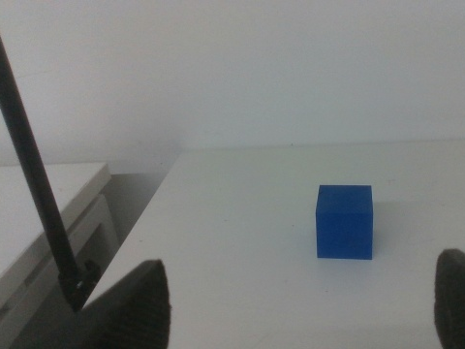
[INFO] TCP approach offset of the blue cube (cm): 24.8
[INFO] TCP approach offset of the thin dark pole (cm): 29.1
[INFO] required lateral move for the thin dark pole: left
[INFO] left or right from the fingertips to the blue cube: right
